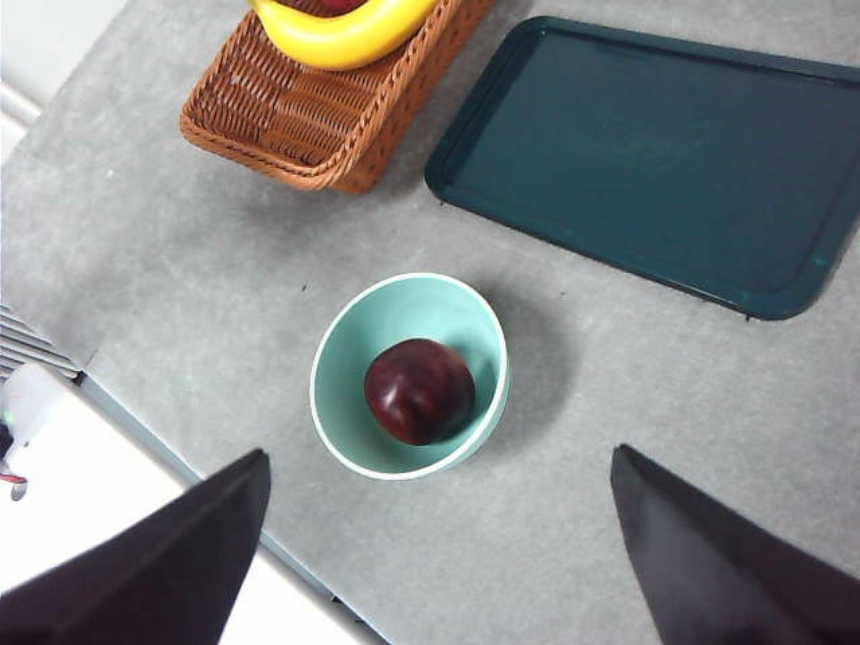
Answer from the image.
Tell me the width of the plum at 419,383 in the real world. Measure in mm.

58 mm.

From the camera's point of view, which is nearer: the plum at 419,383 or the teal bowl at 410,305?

The plum.

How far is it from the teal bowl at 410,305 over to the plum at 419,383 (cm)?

6.8 cm.

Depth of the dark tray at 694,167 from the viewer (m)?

0.371 m.

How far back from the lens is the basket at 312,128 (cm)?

50.6 cm.

